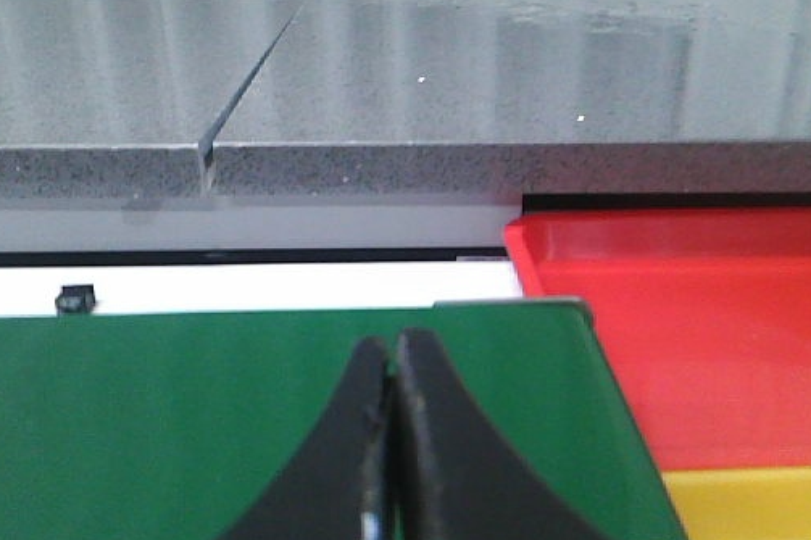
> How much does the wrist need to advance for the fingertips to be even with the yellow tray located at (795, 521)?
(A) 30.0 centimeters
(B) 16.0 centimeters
B
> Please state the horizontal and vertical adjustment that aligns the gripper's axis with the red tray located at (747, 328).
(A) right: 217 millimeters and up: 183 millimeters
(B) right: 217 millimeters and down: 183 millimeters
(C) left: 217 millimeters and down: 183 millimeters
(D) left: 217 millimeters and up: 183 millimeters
B
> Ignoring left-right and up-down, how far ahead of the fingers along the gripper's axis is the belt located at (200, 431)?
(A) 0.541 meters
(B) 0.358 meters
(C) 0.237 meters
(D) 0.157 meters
D
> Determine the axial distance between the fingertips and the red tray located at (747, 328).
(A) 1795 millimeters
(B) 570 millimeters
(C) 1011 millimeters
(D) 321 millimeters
D
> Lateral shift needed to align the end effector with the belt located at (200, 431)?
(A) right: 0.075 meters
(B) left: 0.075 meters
B
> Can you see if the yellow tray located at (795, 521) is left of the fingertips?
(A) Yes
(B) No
B
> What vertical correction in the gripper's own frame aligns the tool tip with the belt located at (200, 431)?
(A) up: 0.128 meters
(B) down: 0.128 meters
B
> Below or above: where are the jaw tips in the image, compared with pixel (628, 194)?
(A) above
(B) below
B
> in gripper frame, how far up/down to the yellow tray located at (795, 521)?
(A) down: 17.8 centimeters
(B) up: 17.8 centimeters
A
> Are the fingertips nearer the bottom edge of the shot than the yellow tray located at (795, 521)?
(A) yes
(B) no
B
